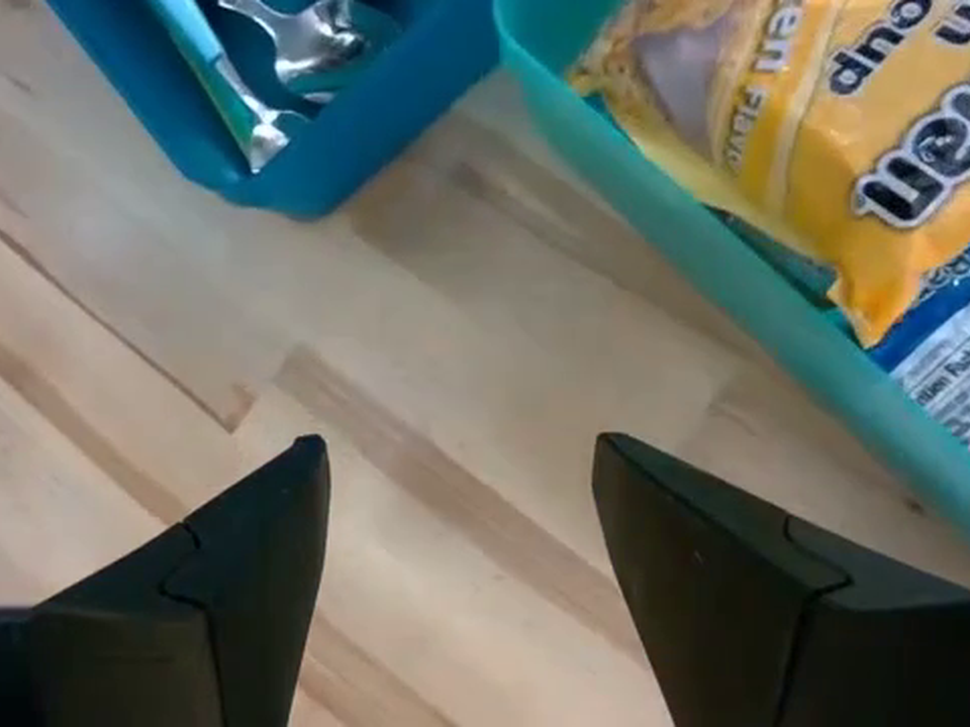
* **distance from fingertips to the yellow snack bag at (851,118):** 11 cm
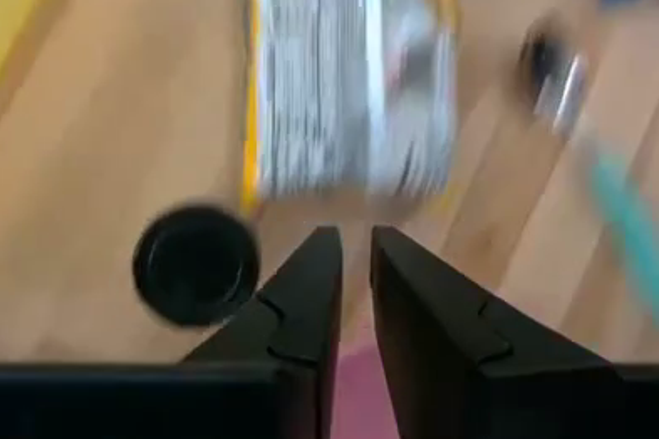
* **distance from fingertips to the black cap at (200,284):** 9 cm
